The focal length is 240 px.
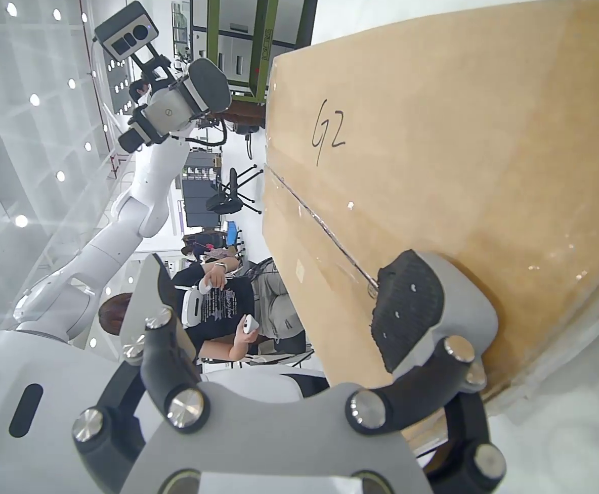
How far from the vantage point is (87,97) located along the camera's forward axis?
15.515 feet

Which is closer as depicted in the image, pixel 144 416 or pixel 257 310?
pixel 144 416

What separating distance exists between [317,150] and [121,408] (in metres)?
0.183

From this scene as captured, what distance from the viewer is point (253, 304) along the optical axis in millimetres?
1127

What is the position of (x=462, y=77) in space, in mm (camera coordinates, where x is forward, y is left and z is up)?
(76, -55, 57)

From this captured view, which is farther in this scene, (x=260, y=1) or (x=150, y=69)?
(x=260, y=1)

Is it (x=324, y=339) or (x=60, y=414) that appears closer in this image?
(x=324, y=339)

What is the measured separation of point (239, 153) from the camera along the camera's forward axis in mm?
3868

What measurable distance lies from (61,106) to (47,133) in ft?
2.426

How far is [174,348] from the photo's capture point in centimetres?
7.3

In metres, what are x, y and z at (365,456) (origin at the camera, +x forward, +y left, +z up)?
(0.051, -0.015, -0.046)

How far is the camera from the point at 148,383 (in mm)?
64

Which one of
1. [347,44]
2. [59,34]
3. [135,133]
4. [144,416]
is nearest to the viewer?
[347,44]

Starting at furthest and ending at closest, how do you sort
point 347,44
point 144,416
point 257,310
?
point 257,310 → point 144,416 → point 347,44

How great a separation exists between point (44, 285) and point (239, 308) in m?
0.749

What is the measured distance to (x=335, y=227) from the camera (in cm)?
17.4

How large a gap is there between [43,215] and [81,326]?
5.273m

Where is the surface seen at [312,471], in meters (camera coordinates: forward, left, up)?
(0.048, -0.003, -0.047)

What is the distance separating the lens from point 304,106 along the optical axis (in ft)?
0.653

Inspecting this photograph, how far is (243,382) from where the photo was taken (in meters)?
0.465

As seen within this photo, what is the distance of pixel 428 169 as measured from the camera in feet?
0.312

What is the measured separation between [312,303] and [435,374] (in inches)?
6.59

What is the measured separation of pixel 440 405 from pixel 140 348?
89 millimetres
